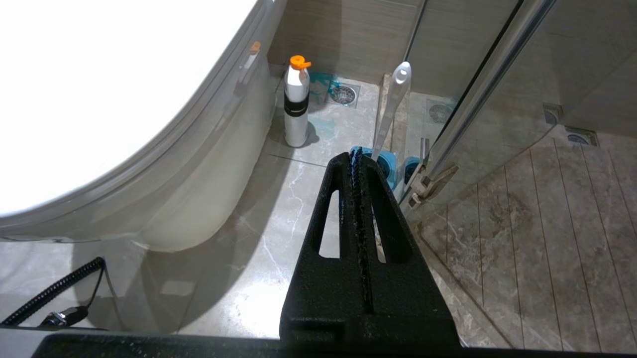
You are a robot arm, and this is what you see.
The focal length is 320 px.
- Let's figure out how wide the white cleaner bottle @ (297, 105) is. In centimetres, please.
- Close to 5.4 cm.
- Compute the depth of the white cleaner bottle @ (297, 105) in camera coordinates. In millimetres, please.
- The white cleaner bottle @ (297, 105) sits about 700 mm away.
